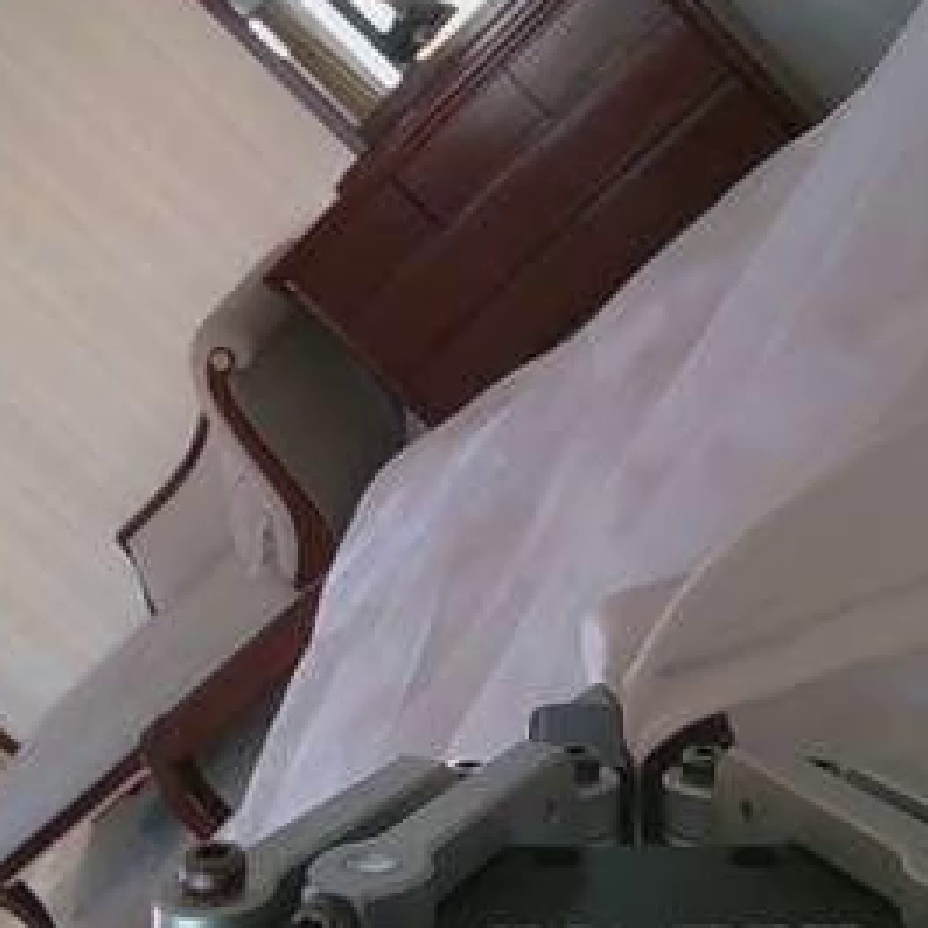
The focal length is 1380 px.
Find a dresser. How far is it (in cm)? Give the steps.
Position in the image: (597, 113)
Opposite edges: (342, 338), (716, 10)
Span in pixels = sqrt((716 - 342)^2 + (338 - 10)^2) = 497 px
Real span ≈ 110.0 cm
Distance = focal length * real span / span in pixels = 1380 * 110.0 / 497 = 305.4 cm
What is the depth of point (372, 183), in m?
2.98
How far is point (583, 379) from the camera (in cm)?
130.1
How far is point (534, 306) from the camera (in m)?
3.05
